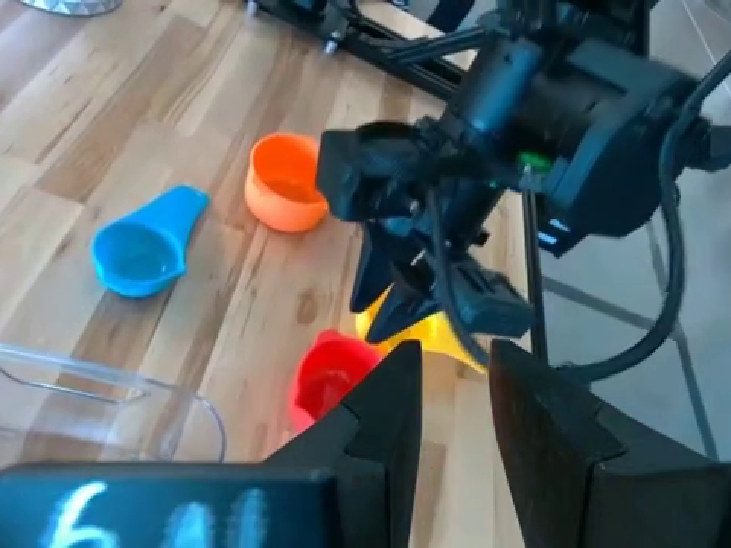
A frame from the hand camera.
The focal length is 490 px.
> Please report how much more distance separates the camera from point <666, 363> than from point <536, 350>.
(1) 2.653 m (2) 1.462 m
2
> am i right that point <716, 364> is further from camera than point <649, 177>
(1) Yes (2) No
1
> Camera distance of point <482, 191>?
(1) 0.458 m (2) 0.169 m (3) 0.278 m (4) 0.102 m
3
